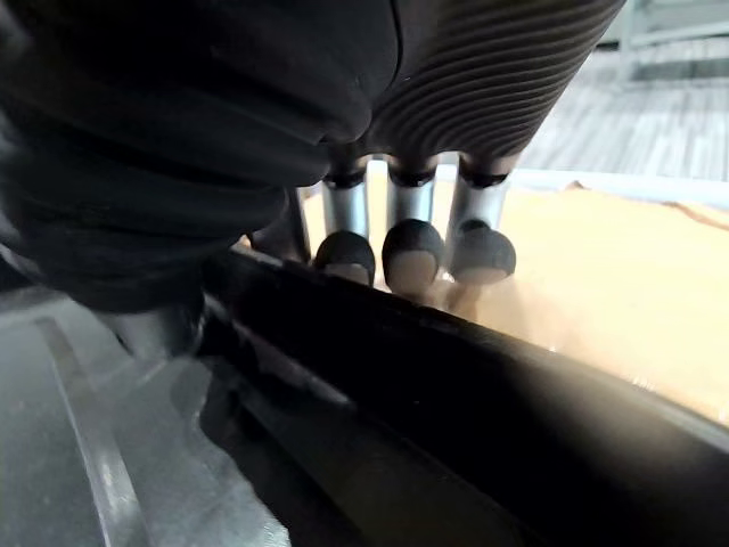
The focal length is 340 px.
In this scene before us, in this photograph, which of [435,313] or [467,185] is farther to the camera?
[467,185]

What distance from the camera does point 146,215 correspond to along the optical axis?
54 mm

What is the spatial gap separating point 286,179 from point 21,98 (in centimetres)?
3.6

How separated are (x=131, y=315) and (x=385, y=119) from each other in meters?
0.07

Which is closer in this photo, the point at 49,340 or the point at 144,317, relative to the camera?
the point at 144,317

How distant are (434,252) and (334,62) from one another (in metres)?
0.07

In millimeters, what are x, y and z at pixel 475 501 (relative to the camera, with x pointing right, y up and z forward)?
(27, -48, 78)

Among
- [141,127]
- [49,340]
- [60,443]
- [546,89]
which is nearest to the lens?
[141,127]

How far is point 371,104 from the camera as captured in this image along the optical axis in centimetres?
6.3

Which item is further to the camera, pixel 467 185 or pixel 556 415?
pixel 467 185

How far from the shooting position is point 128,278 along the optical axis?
0.219 ft

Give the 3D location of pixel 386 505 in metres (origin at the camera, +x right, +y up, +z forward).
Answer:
(0.007, -0.051, 0.082)

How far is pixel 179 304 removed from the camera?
8.1cm

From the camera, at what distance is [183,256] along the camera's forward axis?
2.59 inches

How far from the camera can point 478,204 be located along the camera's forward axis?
0.11m

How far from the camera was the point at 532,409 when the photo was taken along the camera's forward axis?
63 mm

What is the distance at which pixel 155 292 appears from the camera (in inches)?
2.89

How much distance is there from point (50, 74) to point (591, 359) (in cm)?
13.2

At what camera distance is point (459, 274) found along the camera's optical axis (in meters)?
0.11

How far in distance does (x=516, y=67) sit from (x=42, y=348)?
18.6 cm

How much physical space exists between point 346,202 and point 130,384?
93mm

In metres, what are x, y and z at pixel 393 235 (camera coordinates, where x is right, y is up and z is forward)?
(0.012, 0.018, 0.113)

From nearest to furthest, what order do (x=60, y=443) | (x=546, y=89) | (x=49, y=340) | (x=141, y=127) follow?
(x=141, y=127) < (x=546, y=89) < (x=60, y=443) < (x=49, y=340)
